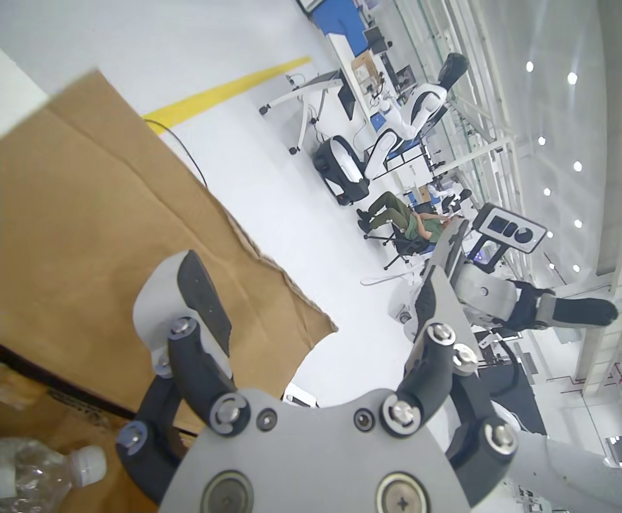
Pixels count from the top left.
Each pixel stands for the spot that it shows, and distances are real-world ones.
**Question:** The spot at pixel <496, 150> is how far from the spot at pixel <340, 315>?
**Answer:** 779.8 cm

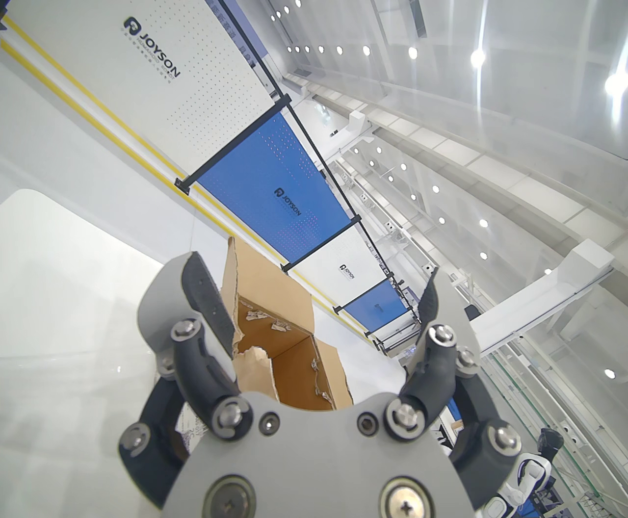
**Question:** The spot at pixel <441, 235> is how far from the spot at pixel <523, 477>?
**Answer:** 857.6 cm

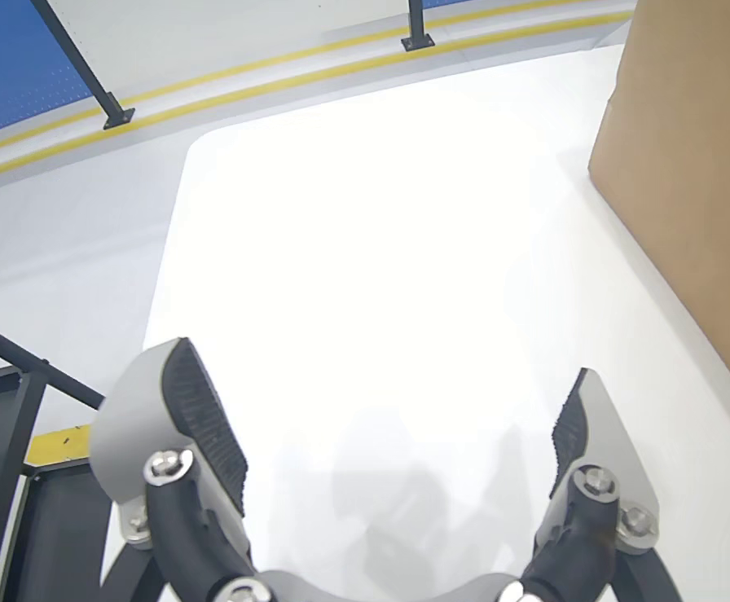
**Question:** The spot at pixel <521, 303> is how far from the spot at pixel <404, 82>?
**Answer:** 173.2 cm

